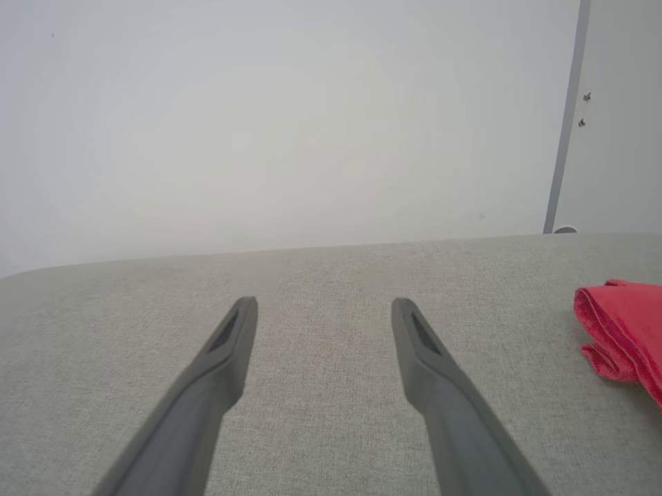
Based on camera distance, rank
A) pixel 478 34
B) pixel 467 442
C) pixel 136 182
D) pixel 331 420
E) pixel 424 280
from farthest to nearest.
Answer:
pixel 136 182, pixel 478 34, pixel 424 280, pixel 331 420, pixel 467 442

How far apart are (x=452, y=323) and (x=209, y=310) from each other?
23.8 cm

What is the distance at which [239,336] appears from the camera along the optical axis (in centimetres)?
8.8

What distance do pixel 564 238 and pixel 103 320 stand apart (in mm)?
540

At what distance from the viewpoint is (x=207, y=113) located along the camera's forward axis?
1.852 feet

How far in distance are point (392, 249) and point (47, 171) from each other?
702 millimetres

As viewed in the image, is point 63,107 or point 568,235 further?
point 63,107

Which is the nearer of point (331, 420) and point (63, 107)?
point (331, 420)

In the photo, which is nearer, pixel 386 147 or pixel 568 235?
pixel 568 235

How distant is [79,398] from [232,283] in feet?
0.584

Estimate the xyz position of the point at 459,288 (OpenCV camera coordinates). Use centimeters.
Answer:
(12.2, 4.0, 32.6)

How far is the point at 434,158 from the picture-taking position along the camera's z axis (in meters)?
0.553

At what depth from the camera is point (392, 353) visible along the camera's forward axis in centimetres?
26.4

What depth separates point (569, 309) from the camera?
0.933 feet

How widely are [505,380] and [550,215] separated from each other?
451 millimetres

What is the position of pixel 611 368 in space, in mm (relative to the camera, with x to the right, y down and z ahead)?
(181, 78, 219)

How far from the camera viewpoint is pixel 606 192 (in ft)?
1.870

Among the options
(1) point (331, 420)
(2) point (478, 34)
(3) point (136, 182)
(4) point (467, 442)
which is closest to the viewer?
(4) point (467, 442)

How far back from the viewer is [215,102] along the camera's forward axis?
0.555 meters

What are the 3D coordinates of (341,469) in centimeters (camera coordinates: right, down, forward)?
(0.6, 13.0, 19.7)

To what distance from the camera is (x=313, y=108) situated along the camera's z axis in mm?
542

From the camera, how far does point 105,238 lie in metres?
0.710

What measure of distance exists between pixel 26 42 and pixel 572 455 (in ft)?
2.817
